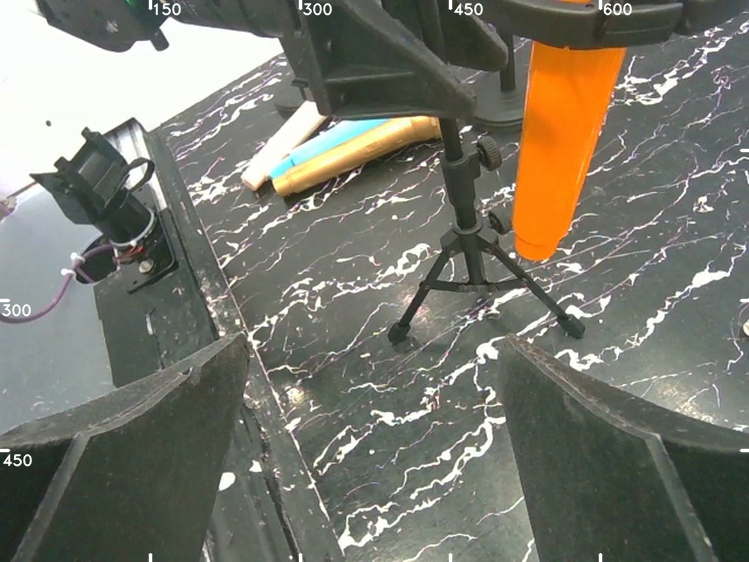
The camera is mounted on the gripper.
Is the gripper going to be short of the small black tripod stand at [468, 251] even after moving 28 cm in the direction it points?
no
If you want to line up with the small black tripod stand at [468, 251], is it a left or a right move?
right
